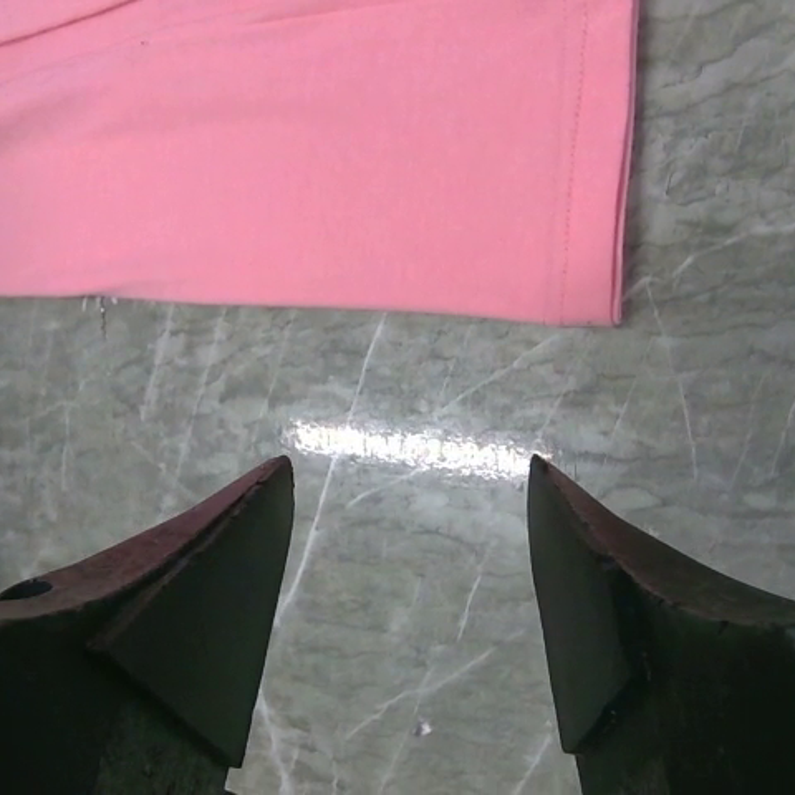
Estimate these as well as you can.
Input: How far is the pinched pink cloth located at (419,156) from the end of the gripper fingers? Roughly is fine. Tell me briefly.
Output: 14 cm in a straight line.
